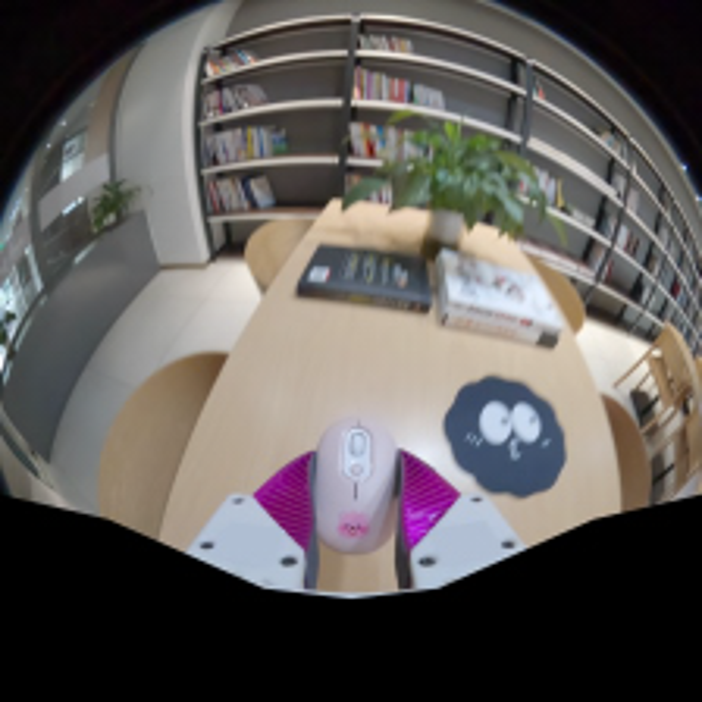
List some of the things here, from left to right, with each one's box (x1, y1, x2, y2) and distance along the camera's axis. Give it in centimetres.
wooden chair: [97, 354, 226, 539]; 36.6 cm
wooden chair: [244, 219, 310, 291]; 77.6 cm
white book: [248, 176, 276, 210]; 175.5 cm
black book: [298, 244, 432, 313]; 51.4 cm
green potted plant: [342, 110, 564, 257]; 41.0 cm
white book: [436, 248, 564, 345]; 47.2 cm
black mouse pad: [445, 376, 564, 498]; 33.3 cm
wooden chair: [526, 254, 586, 332]; 67.0 cm

